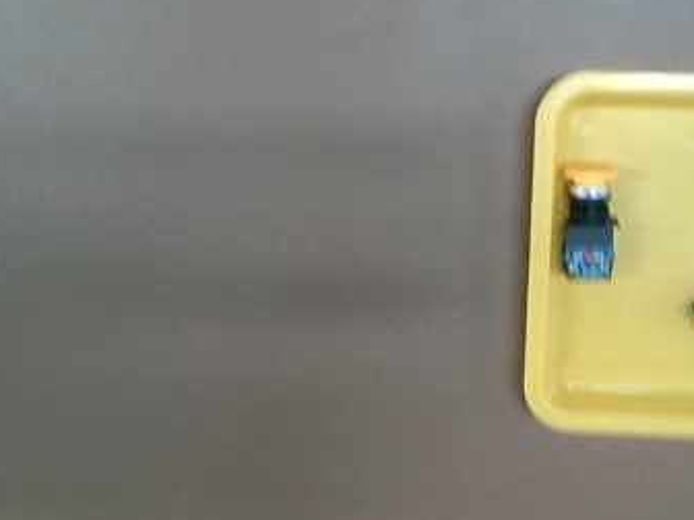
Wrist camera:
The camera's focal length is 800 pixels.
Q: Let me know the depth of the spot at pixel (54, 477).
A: 71 cm or so.
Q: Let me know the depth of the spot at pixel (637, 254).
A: 57 cm or so.
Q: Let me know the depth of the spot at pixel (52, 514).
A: 72 cm or so.
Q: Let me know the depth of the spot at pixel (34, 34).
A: 62 cm or so.
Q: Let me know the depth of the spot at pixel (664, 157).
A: 55 cm or so.
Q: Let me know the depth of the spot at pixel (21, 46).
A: 63 cm or so.
